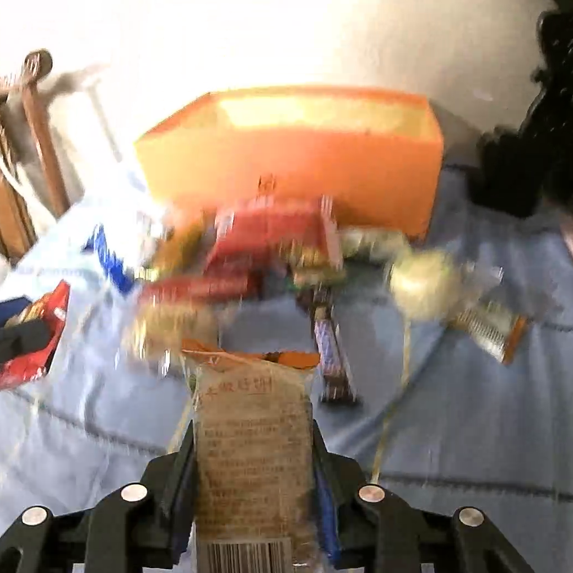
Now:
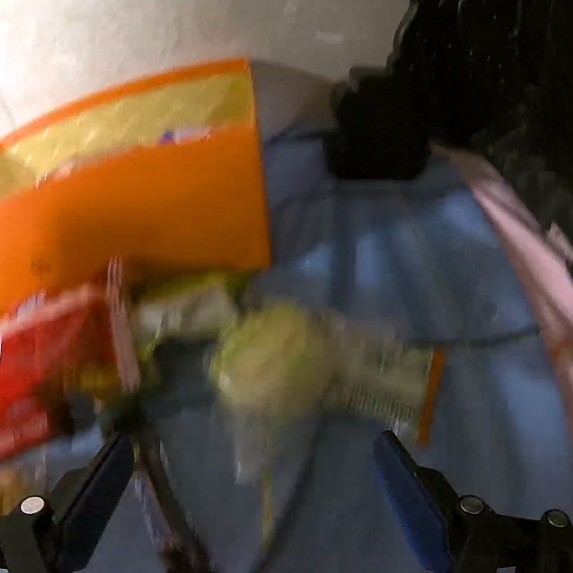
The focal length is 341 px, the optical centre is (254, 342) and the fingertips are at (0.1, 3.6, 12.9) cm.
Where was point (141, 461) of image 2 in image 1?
[325, 316]
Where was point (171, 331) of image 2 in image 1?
[366, 246]
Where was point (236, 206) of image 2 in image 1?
[415, 190]
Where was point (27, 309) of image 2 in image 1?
[258, 203]
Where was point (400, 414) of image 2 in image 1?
[494, 340]
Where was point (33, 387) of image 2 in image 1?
[256, 253]
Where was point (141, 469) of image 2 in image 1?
[325, 320]
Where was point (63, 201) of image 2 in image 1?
[297, 144]
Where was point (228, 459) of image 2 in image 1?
[383, 335]
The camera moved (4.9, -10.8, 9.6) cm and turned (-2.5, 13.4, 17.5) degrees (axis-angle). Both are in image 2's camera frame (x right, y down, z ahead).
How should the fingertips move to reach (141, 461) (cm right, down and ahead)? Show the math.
In image 1: (325, 316)
Lens distortion: large, but it has little effect on this depth
With the camera's turn undone = (325, 316) rotated by (2.5, -13.4, -17.5) degrees = (232, 294)
Disparity in y = 294 - 461 = -167 px
Pixels from centre = 294 - 342 = -48 px
Depth = (focal length · move down - pixels from centre · move ahead) / disparity = (341 · (-10.8) - (-48) · 9.6) / (-167) = (-3682.8 - (-460.8)) / (-167) = -3222 / (-167) = 19.3 cm
Right of the camera ≈ -7.0 cm
Down from the camera ≈ 7.4 cm
From the fingertips = (right, down, depth) - fingertips = (-7.0, 7.4, 19.3) - (0.1, 3.6, 12.9) = (-7.1, 3.8, 6.4) cm
Between the fingers? no
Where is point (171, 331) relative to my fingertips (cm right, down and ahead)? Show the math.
In image 1: (366, 246)
Lens distortion: too large to triangulate
Estimated depth ≈ 19.3 cm
Right of the camera = (x - centre x) · depth / focal length = (171 - 254) · 19.3 / 341 = -4.7 cm
Down from the camera = (y - centre y) · depth / focal length = (331 - 342) · 19.3 / 341 = -0.6 cm
From the fingertips = (right, down, depth) - fingertips = (-4.7, -0.6, 19.3) - (0.1, 3.6, 12.9) = (-4.8, -4.2, 6.4) cm
Between the fingers? no
